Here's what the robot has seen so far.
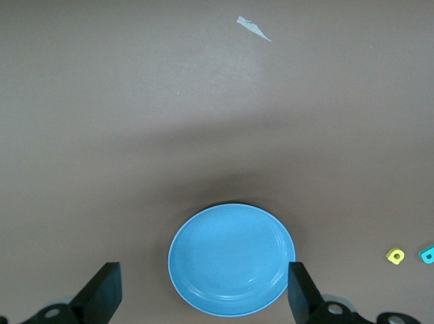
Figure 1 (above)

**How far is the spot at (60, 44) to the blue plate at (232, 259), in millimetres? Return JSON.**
{"value_mm": 404}

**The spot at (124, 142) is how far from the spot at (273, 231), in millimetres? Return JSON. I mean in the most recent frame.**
{"value_mm": 265}

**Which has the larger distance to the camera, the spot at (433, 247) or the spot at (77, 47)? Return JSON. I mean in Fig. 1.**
{"value": "spot at (433, 247)"}

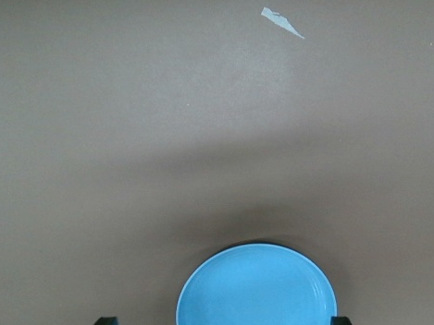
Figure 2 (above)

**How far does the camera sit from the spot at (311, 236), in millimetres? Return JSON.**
{"value_mm": 432}

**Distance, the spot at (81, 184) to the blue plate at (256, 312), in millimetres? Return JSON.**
{"value_mm": 267}

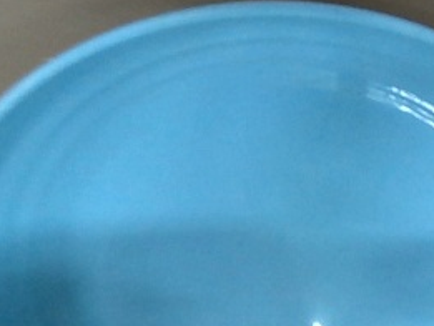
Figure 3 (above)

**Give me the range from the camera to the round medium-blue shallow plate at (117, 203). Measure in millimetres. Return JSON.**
{"value_mm": 187}

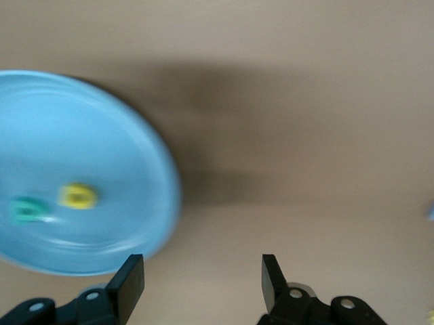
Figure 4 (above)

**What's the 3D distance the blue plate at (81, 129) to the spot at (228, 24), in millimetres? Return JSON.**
{"value_mm": 145}

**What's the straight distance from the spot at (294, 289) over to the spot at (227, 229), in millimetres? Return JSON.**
{"value_mm": 170}

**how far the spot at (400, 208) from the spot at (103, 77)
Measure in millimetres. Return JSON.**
{"value_mm": 318}

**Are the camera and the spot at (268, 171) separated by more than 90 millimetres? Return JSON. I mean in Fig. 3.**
{"value": true}

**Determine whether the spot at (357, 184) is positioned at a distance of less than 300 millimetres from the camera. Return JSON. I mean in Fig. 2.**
{"value": false}

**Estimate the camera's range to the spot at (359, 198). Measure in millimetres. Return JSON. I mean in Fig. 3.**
{"value_mm": 177}

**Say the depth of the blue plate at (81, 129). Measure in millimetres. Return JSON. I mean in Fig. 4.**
{"value_mm": 218}

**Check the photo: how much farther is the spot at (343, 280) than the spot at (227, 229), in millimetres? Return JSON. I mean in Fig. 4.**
{"value_mm": 46}

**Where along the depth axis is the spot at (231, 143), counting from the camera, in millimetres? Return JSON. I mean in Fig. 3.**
{"value_mm": 174}

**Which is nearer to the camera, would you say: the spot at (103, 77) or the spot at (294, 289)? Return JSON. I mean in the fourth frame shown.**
{"value": "spot at (294, 289)"}

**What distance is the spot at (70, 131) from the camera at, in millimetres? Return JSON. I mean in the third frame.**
{"value_mm": 175}

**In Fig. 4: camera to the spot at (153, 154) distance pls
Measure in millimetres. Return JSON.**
{"value_mm": 221}

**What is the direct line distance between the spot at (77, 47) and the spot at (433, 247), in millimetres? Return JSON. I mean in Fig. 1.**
{"value_mm": 634}

